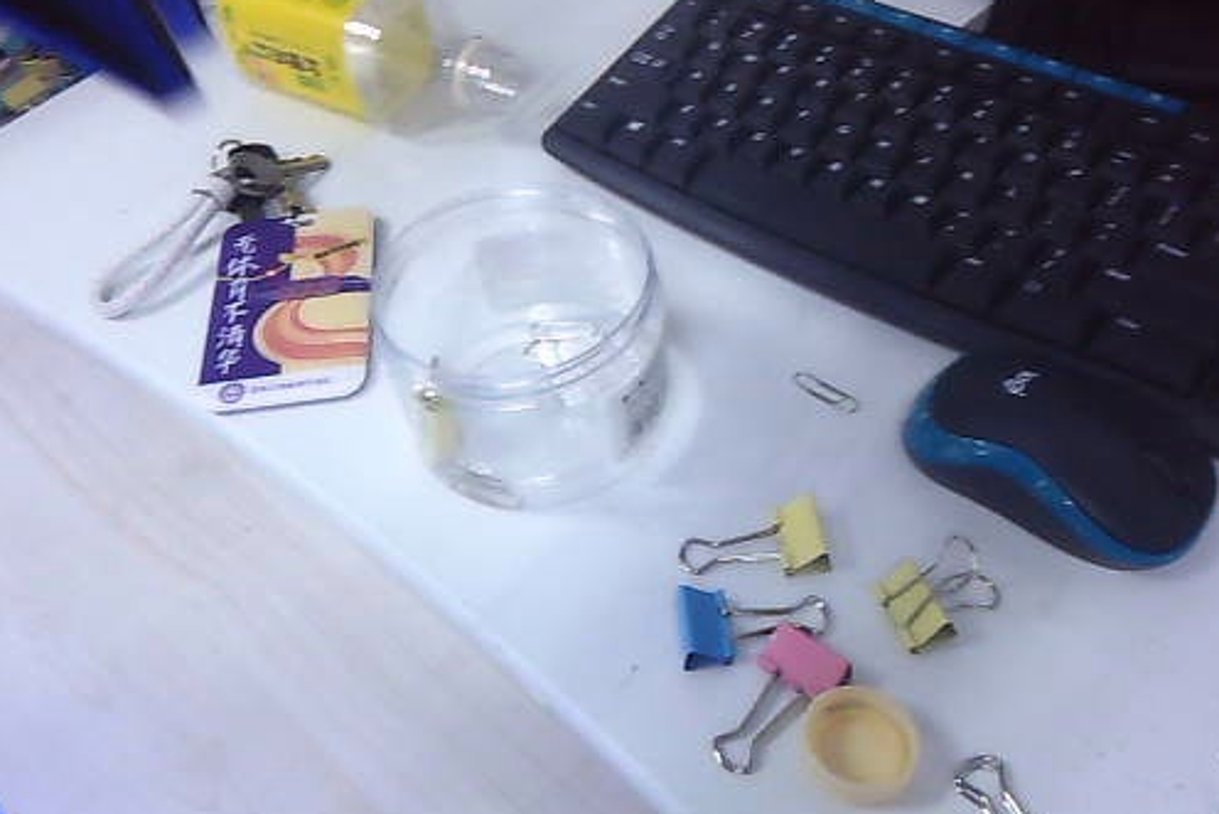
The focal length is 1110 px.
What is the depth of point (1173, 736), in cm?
32.3
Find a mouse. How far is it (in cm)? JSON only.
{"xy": [1085, 461], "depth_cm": 34.6}
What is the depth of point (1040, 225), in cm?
41.8
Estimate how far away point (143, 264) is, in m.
0.505
